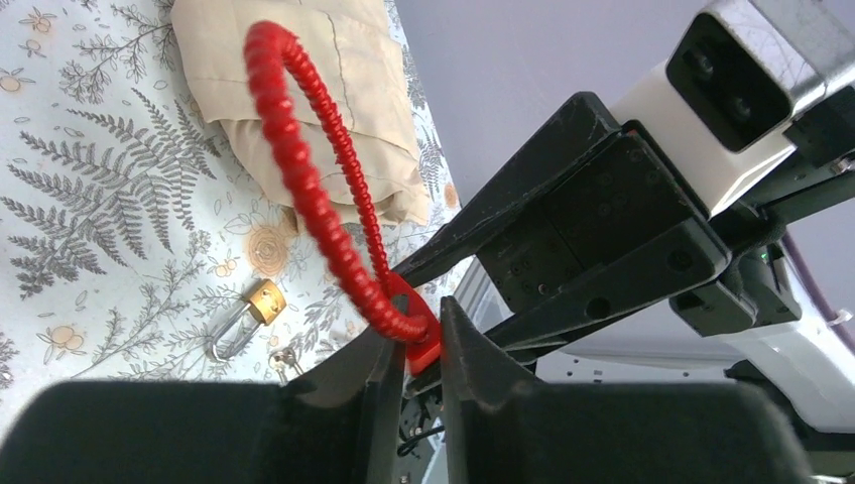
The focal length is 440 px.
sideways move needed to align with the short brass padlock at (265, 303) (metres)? Left by 0.132 metres
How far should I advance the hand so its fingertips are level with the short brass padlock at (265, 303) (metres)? 0.110 metres
